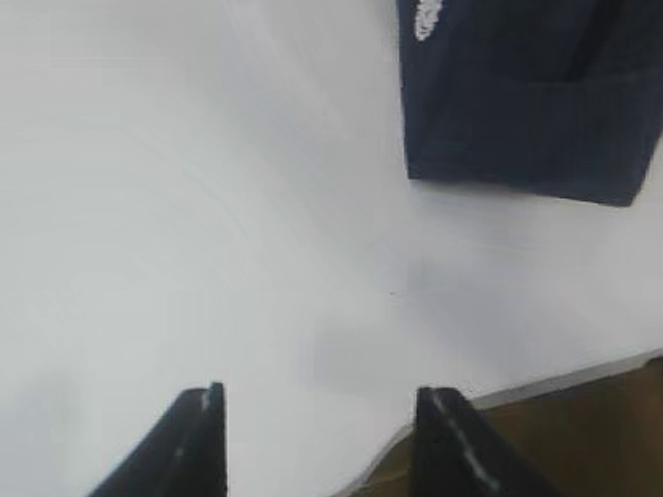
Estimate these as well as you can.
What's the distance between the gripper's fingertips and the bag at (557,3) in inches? 10.8 inches.
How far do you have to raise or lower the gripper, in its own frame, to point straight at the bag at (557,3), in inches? Up: 1.8 inches.
